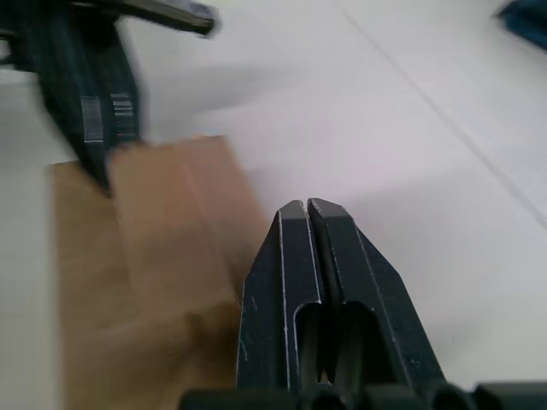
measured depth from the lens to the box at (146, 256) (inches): 3.5
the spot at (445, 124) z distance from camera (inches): 9.9
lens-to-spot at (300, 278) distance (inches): 2.5
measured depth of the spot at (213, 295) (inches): 3.2
